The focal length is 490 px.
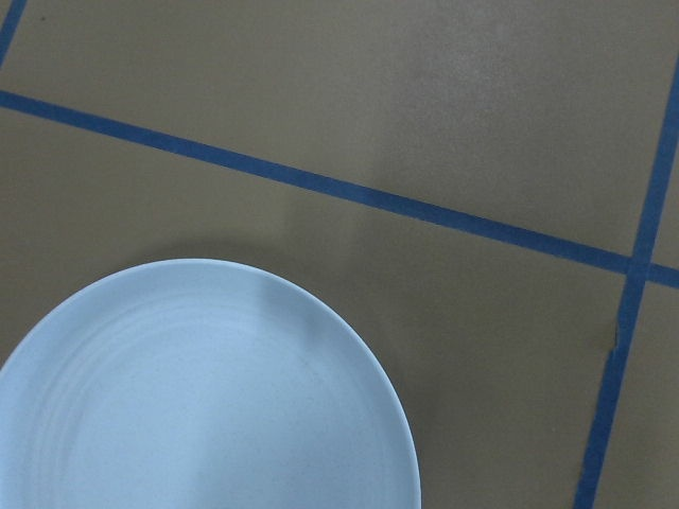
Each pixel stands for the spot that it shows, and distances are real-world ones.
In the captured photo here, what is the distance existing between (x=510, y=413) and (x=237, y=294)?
0.516ft

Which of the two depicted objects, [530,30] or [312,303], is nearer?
[312,303]

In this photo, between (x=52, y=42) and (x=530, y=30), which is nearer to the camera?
(x=530, y=30)

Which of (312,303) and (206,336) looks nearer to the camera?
(312,303)

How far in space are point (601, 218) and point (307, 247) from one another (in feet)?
0.529

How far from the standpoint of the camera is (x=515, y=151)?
0.897 ft

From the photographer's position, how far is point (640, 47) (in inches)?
10.81

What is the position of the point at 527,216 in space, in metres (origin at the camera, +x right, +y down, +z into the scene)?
(0.102, -0.020, 0.269)

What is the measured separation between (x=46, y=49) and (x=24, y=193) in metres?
0.092

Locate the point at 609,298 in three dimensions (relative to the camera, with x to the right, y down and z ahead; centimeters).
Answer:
(14.3, 2.4, 26.1)

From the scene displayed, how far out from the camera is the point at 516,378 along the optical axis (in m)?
0.261

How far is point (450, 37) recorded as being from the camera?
0.284 m

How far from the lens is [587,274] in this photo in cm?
26.3

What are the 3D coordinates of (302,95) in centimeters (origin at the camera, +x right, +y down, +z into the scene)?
(-2.2, -9.2, 28.7)

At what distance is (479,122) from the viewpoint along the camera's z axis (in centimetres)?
27.7

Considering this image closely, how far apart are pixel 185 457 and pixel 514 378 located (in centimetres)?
18.0

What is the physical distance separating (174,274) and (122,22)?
16.8 centimetres

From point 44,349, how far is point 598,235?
300mm

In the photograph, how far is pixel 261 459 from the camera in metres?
0.259

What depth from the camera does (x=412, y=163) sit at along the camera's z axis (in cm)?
27.7

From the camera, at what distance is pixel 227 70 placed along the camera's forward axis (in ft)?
0.962

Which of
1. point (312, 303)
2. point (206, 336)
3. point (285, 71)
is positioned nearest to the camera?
point (312, 303)

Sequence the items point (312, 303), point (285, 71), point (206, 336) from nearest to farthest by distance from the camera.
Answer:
1. point (312, 303)
2. point (206, 336)
3. point (285, 71)
